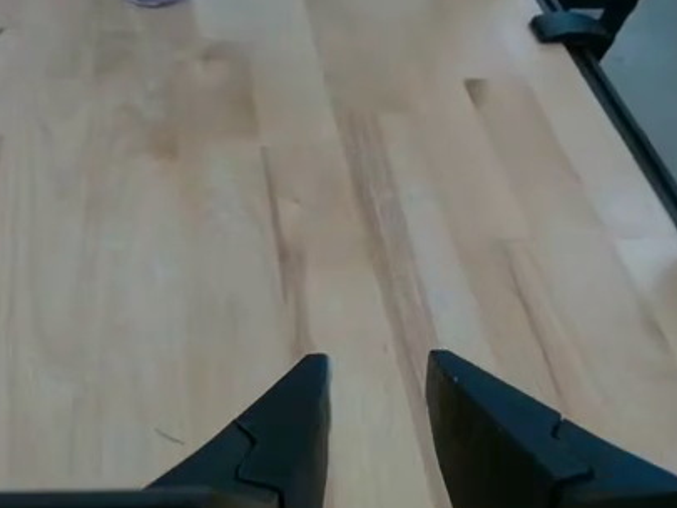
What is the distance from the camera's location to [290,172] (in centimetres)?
30.5

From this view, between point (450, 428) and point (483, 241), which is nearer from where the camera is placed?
point (450, 428)

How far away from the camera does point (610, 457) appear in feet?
0.21

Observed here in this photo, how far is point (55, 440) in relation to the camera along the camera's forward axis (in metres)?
0.21

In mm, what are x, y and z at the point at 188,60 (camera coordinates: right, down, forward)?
(-97, -123, 348)

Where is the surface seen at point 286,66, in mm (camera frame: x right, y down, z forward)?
(-34, -123, 357)

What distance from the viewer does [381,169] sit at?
1.036 feet

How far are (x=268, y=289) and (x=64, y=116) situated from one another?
0.16 meters

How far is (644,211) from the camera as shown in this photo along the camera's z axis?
324 mm

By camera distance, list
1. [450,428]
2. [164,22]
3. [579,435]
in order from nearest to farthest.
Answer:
1. [579,435]
2. [450,428]
3. [164,22]

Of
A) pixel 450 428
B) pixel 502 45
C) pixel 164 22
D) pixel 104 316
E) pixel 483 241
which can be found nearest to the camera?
pixel 450 428

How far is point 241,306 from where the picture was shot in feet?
0.83

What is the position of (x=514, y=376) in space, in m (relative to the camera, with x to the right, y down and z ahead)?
(0.082, 0.057, 0.252)

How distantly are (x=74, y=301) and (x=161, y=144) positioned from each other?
10.6cm

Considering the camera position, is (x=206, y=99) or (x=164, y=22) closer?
(x=206, y=99)

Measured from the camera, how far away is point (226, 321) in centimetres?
24.8

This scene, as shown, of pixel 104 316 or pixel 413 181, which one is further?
pixel 413 181

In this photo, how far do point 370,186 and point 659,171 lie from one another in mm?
190

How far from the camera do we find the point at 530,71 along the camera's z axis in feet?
1.28

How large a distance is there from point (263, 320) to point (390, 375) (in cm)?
6.4

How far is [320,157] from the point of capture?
0.32 metres

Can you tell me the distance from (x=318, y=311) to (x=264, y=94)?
15.5 cm

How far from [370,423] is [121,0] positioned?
1.080ft
